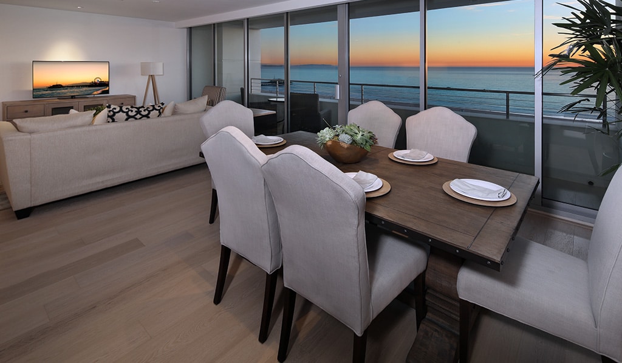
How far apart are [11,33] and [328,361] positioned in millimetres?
6907

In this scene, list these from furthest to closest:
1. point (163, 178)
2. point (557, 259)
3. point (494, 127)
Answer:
point (163, 178) > point (494, 127) > point (557, 259)

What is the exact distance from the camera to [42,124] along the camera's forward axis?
296 centimetres

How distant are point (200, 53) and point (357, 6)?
414cm

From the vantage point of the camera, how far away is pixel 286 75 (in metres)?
5.23

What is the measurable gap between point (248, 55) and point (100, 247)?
171 inches

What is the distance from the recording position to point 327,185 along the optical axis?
109 cm

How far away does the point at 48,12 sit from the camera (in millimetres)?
5711

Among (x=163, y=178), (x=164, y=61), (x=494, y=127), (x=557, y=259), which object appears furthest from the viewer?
(x=164, y=61)

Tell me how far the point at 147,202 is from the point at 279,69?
9.92 feet

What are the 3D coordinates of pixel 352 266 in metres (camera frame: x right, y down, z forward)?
(0.14, 0.29, 1.17)

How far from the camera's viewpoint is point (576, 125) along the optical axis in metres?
2.90

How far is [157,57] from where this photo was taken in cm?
705

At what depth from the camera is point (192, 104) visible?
13.6ft

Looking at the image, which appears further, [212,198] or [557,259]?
[212,198]

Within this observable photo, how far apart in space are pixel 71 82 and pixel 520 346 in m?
7.20

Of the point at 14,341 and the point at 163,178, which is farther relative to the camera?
the point at 163,178

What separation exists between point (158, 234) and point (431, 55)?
125 inches

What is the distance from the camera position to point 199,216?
3037 millimetres

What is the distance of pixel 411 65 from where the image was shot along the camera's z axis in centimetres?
385

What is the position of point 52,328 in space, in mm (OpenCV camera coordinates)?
(-1289, 733, 1718)

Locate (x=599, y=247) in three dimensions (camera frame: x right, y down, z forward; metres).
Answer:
(1.03, 0.24, 1.23)

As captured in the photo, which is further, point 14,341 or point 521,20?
point 521,20
